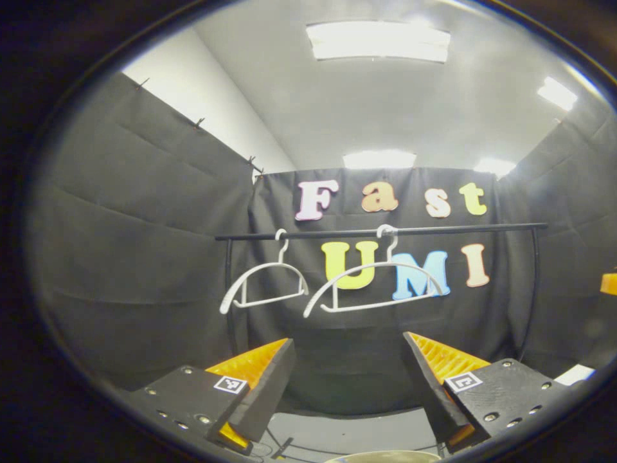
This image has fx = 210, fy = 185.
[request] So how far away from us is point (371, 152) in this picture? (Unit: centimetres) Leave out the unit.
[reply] 275
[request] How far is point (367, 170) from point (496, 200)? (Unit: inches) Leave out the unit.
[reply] 36
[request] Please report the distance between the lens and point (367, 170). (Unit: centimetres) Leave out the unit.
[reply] 133
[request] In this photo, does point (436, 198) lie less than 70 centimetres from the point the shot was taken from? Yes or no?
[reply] no
